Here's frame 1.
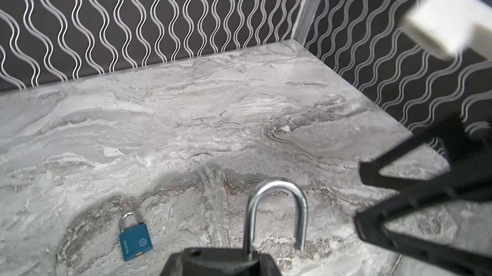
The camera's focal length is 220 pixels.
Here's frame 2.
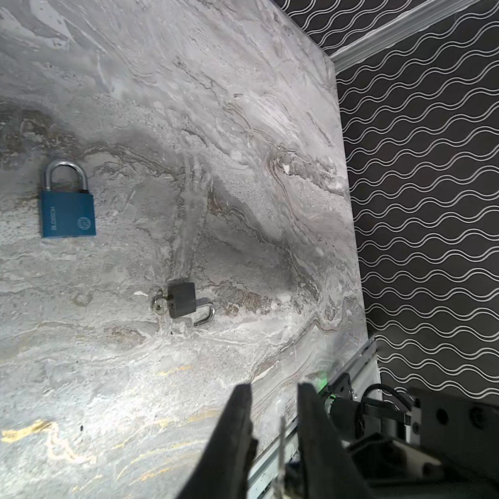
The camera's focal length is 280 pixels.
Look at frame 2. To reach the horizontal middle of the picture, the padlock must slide right.
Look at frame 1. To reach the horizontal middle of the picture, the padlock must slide right.
